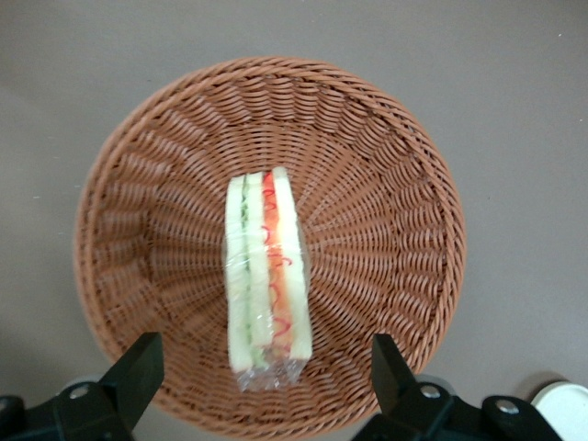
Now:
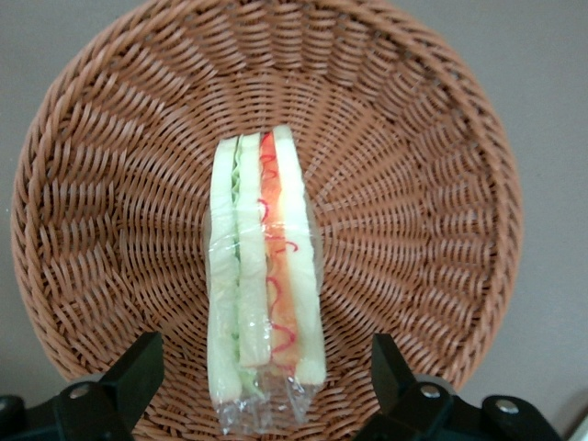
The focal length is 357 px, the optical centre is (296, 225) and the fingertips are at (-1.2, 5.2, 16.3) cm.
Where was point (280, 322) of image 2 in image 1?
[279, 315]
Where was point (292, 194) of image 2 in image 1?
[287, 222]
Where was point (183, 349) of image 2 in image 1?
[201, 343]
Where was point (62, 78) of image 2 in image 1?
[114, 136]
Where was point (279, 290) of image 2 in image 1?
[278, 293]
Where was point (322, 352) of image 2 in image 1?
[309, 336]
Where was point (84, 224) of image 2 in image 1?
[125, 244]
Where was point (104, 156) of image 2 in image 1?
[141, 191]
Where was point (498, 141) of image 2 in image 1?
[445, 178]
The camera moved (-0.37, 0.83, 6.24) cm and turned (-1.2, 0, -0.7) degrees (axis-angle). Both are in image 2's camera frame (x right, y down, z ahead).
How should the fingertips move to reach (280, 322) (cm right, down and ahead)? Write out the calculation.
In image 1: (279, 315)
Lens distortion: small
With the camera's turn undone = (279, 315) rotated by (1.2, 0, 0.7) degrees = (278, 307)
Shift in y = 307 − 322 = -15 px
Pixels from centre = 307 − 225 = 82 px
Depth = (focal length × move down − pixels from centre × move ahead) ÷ shift = (357 × 0.83 − 82 × 6.24) ÷ (-15) = (296.31 − 511.68) ÷ (-15) = -215.37 ÷ (-15) = 14.4 cm
Right of the camera = (x − centre x) × depth ÷ focal length = (280 − 296) × 14.4 ÷ 357 = -0.6 cm
Down from the camera = (y − centre y) × depth ÷ focal length = (322 − 225) × 14.4 ÷ 357 = 3.9 cm
From the fingertips = (right, down, depth) − fingertips = (-0.6, 3.9, 14.4) − (-1.2, 5.2, 16.3) = (0.6, -1.3, -1.9) cm
Between the fingers? maybe
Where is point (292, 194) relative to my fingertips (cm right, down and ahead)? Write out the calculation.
In image 1: (287, 222)
Lens distortion: small
With the camera's turn undone = (287, 222) rotated by (1.2, 0, 0.7) degrees = (287, 214)
Shift in y = 214 − 194 = 20 px
Pixels from centre = 214 − 225 = -11 px
Depth = (focal length × move down − pixels from centre × move ahead) ÷ shift = (357 × 0.83 − (-11) × 6.24) ÷ 20 = (296.31 − (-68.64)) ÷ 20 = 364.95 ÷ 20 = 18.2 cm
Right of the camera = (x − centre x) × depth ÷ focal length = (292 − 296) × 18.2 ÷ 357 = -0.2 cm
Down from the camera = (y − centre y) × depth ÷ focal length = (194 − 225) × 18.2 ÷ 357 = -1.6 cm
From the fingertips = (right, down, depth) − fingertips = (-0.2, -1.6, 18.2) − (-1.2, 5.2, 16.3) = (1.0, -6.8, 1.9) cm
Between the fingers? no
